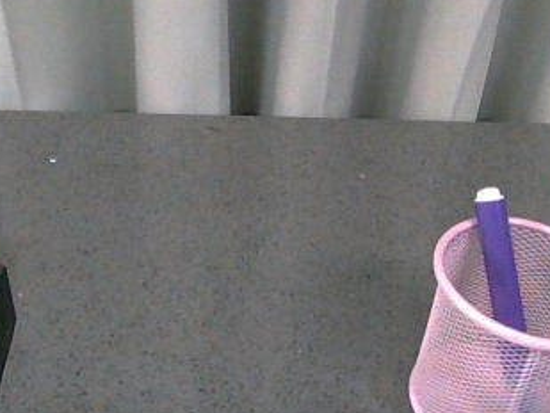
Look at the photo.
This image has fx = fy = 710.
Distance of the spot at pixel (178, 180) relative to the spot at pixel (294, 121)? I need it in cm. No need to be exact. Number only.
15
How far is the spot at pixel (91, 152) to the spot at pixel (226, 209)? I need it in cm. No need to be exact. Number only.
14
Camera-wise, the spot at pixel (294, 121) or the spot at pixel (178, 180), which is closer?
spot at pixel (178, 180)
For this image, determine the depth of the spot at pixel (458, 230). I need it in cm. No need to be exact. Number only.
37
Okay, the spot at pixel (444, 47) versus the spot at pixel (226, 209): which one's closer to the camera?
spot at pixel (226, 209)
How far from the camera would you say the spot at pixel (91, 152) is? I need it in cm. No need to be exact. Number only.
59
